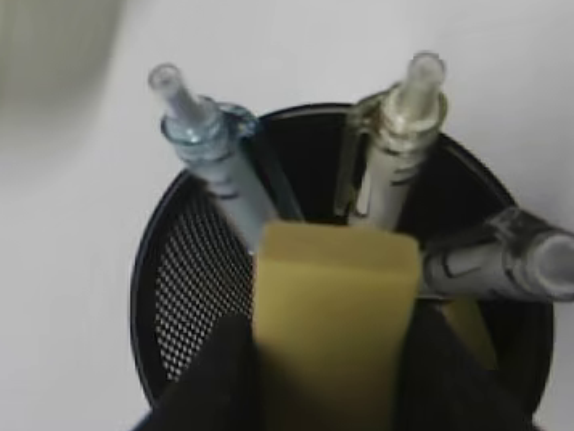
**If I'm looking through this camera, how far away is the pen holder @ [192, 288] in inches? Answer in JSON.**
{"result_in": 7.2}

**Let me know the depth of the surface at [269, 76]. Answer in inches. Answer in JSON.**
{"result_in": 9.8}

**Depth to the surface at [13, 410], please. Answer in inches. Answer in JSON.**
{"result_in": 11.0}

